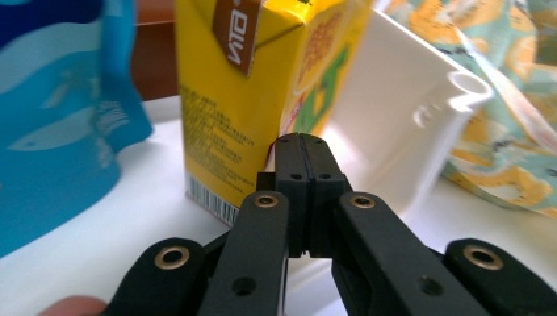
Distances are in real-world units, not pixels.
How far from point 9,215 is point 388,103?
18.4 cm
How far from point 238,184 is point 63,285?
8.4 cm
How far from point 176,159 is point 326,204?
11.5 cm
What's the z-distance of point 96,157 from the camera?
12.6 cm
